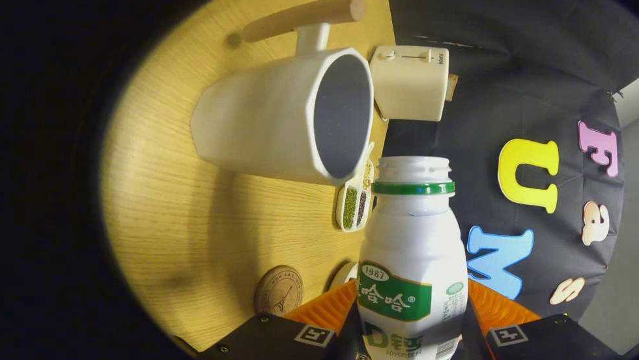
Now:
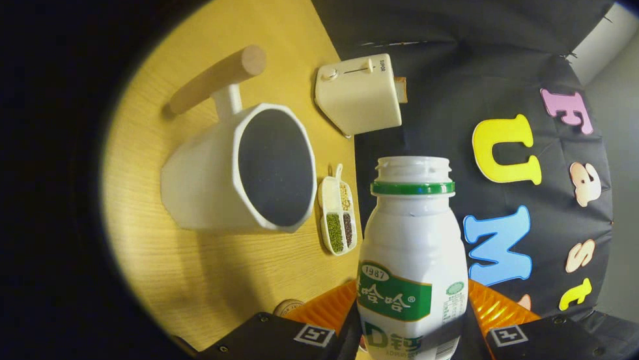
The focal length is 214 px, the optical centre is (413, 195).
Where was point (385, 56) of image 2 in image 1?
[445, 51]
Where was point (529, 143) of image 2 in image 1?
[553, 172]
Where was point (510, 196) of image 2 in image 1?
[520, 218]
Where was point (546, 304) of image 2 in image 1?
hidden
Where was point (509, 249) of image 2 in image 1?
[505, 268]
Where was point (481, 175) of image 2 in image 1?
[499, 191]
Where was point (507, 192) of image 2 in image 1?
[519, 213]
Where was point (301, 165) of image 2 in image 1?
[362, 122]
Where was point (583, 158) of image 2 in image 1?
[600, 199]
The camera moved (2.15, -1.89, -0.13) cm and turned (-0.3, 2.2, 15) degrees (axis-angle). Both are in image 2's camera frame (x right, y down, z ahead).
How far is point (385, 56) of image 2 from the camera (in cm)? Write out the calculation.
Same point in image 1: (445, 51)
Lens distortion: too large to triangulate
Depth: about 33.5 cm
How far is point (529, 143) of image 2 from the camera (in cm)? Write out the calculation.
Same point in image 1: (553, 172)
Lens distortion: too large to triangulate
Depth: about 74.6 cm
